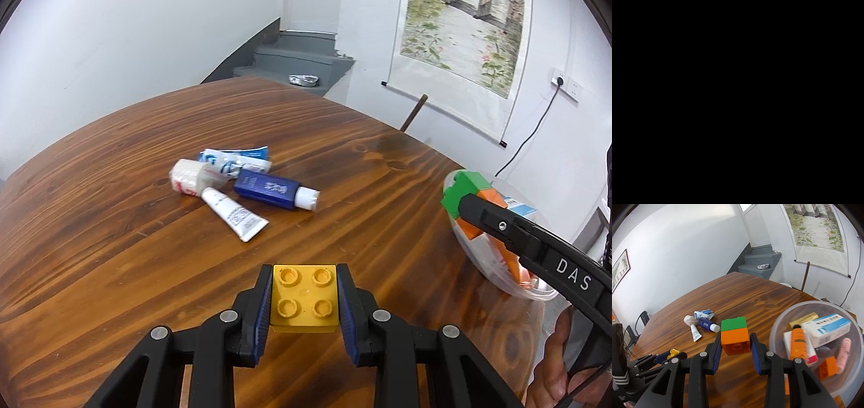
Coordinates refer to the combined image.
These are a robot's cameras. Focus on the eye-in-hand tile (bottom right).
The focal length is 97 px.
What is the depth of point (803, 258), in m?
0.826
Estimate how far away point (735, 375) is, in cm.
15.3
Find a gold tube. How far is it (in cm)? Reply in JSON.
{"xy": [803, 319], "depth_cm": 17.5}
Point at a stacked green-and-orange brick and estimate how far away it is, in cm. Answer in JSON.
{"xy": [735, 335], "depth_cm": 10.5}
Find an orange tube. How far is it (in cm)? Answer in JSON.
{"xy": [798, 342], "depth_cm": 11.5}
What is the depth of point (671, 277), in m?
1.516
